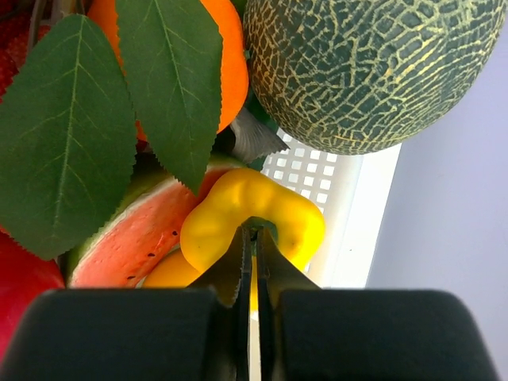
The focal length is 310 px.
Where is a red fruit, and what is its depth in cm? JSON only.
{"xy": [27, 275], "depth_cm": 13.8}
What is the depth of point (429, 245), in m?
0.489
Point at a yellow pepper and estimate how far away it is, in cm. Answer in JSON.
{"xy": [244, 194], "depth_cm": 16.4}
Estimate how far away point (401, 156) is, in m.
0.542
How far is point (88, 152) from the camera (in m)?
0.098
